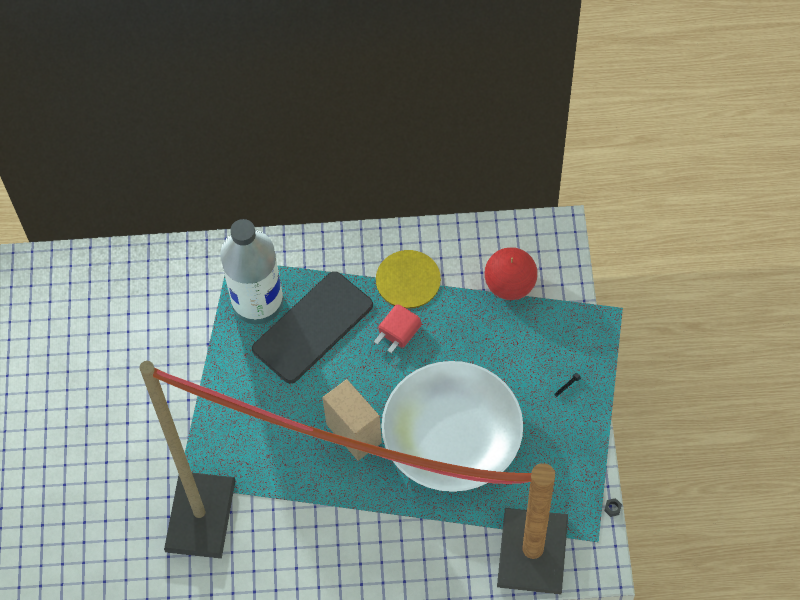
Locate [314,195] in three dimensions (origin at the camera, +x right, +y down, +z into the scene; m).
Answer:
(-0.134, -0.164, 2.694)

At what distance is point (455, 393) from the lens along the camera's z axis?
7.228ft

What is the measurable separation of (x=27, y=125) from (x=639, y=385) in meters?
1.132

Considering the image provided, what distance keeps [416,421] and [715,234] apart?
1.077 metres

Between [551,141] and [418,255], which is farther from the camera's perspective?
[551,141]

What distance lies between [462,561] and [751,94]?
4.706ft

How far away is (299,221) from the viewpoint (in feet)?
9.063

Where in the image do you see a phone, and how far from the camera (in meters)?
[312, 327], 2.250 meters

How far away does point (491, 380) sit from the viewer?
218.8 centimetres

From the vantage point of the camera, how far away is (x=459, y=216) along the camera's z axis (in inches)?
91.85

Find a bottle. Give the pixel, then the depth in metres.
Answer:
[251, 273], 2.143 metres

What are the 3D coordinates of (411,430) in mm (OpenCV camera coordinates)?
(15, 166, 2182)

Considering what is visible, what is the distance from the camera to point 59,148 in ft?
8.295

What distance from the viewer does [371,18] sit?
90.43 inches

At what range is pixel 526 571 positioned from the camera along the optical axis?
208.4cm

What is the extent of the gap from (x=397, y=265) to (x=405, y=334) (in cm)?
11.5

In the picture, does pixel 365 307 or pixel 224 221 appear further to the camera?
pixel 224 221

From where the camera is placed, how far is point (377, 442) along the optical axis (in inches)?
85.39

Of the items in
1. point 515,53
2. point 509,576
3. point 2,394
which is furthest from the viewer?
point 515,53
